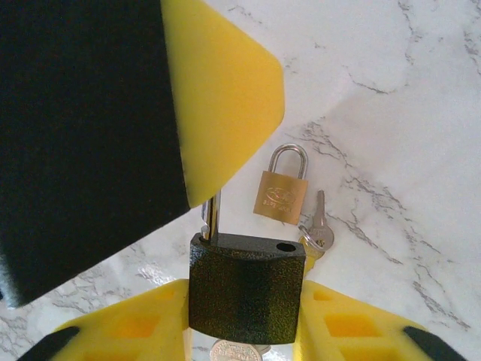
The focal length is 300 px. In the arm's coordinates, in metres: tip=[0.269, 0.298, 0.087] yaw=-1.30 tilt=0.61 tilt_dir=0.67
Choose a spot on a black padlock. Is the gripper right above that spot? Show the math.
Black padlock: at (248, 301)
Spot straight below the gripper: (242, 297)
Offset right in the image ≈ 0.006 m
Offset up in the image ≈ 0.002 m
Image right, in the arm's axes = (cos(yaw), sin(yaw)) = (cos(-1.30), sin(-1.30)) = (0.267, -0.964)
Image up, in the arm's axes = (-sin(yaw), cos(yaw)) = (0.964, 0.267)
Move = offset right × image right + offset up × image up = 0.006 × (0.267, -0.964) + 0.002 × (0.964, 0.267) = (0.004, -0.005) m
Target = tip + move = (0.269, 0.298) + (0.004, -0.005) = (0.273, 0.293) m
Distance to move = √(0.004² + (-0.005)²) = 0.006 m
Lined up (within 0.02 m)? 0.006 < 0.02, so yes
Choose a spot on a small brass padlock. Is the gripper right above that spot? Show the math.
Small brass padlock: at (279, 194)
Spot straight below the gripper: (242, 297)
Offset right in the image ≈ 0.003 m
Offset up in the image ≈ 0.038 m
Image right, in the arm's axes = (cos(yaw), sin(yaw)) = (cos(-1.30), sin(-1.30)) = (0.267, -0.964)
Image up, in the arm's axes = (-sin(yaw), cos(yaw)) = (0.964, 0.267)
Move = offset right × image right + offset up × image up = 0.003 × (0.267, -0.964) + 0.038 × (0.964, 0.267) = (0.037, 0.007) m
Target = tip + move = (0.269, 0.298) + (0.037, 0.007) = (0.306, 0.305) m
Distance to move = √(0.037² + 0.007²) = 0.038 m
Lined up (within 0.02 m)? 0.038 ≥ 0.02, so no
